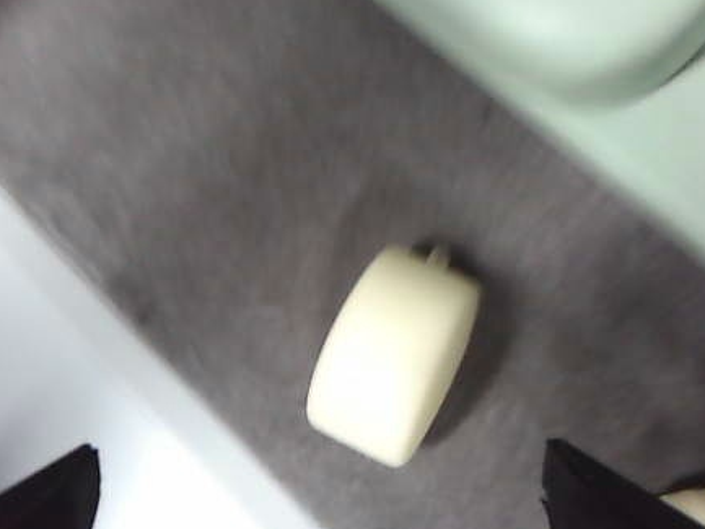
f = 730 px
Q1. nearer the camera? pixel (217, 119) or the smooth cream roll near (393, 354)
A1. The smooth cream roll near (393, 354).

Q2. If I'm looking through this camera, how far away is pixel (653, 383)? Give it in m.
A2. 0.222 m.

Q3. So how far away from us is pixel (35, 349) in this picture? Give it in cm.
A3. 28.2 cm.

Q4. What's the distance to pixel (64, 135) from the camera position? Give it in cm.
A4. 28.4 cm.

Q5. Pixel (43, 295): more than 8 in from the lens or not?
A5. Yes.

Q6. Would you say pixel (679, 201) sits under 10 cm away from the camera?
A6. No.

